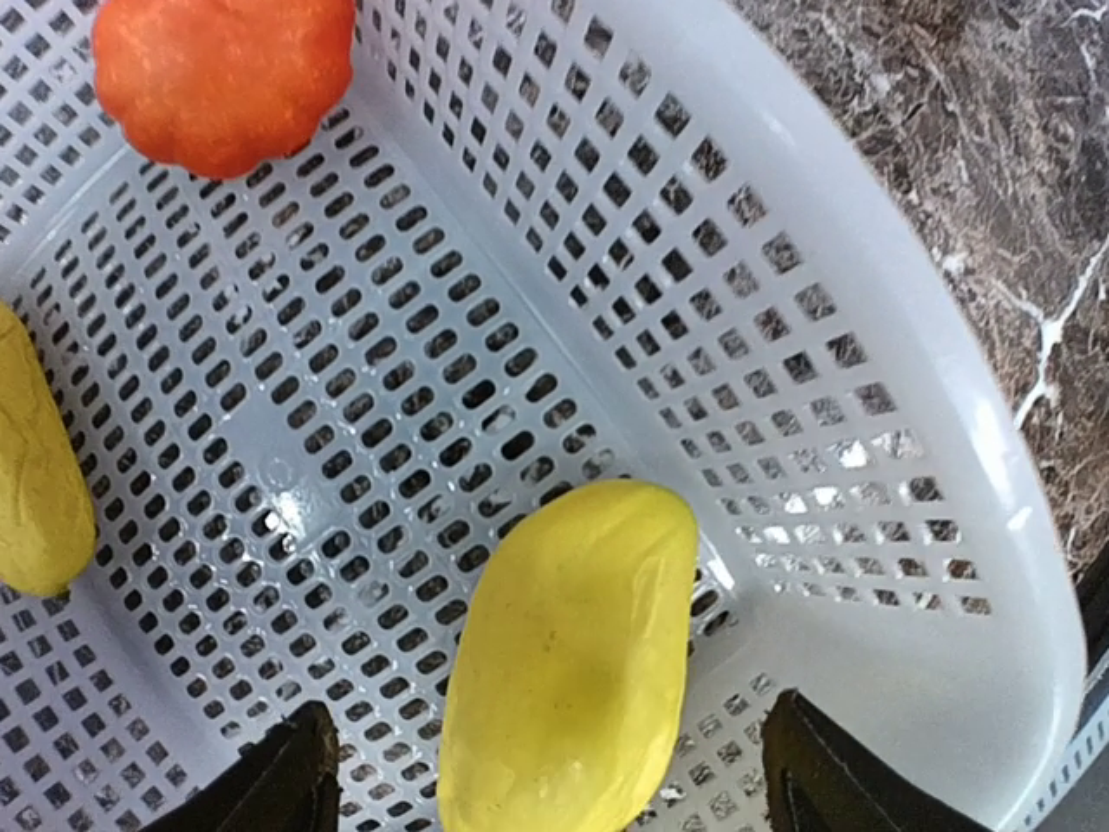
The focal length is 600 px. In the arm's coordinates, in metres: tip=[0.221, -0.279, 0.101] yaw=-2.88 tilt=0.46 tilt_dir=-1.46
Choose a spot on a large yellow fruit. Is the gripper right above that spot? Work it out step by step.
Large yellow fruit: at (567, 683)
Going straight down, the gripper lands at: (541, 661)
Error right in the image ≈ 0.006 m
Error up in the image ≈ -0.006 m
Image right, in the arm's axes = (cos(yaw), sin(yaw)) = (cos(-2.88), sin(-2.88)) = (-0.966, -0.259)
Image up, in the arm's axes = (-sin(yaw), cos(yaw)) = (0.259, -0.966)
Move = error right × image right + error up × image up = 0.006 × (-0.966, -0.259) + (-0.006) × (0.259, -0.966) = (-0.007, 0.004) m
New position = tip + move = (0.221, -0.279) + (-0.007, 0.004) = (0.214, -0.275) m
Length of the move = √((-0.007)² + 0.004²) = 0.008 m
Lined up (within 0.02 m)? 0.008 < 0.02, so yes
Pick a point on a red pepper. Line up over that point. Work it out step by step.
Red pepper: at (217, 87)
Going straight down, the gripper lands at: (541, 661)
Error right in the image ≈ -0.079 m
Error up in the image ≈ 0.139 m
Image right, in the arm's axes = (cos(yaw), sin(yaw)) = (cos(-2.88), sin(-2.88)) = (-0.966, -0.259)
Image up, in the arm's axes = (-sin(yaw), cos(yaw)) = (0.259, -0.966)
Move = error right × image right + error up × image up = -0.079 × (-0.966, -0.259) + 0.139 × (0.259, -0.966) = (0.112, -0.114) m
New position = tip + move = (0.221, -0.279) + (0.112, -0.114) = (0.333, -0.393) m
Length of the move = √(0.112² + (-0.114)²) = 0.160 m
Lined up before moving (within 0.02 m)? 0.160 ≥ 0.02, so no
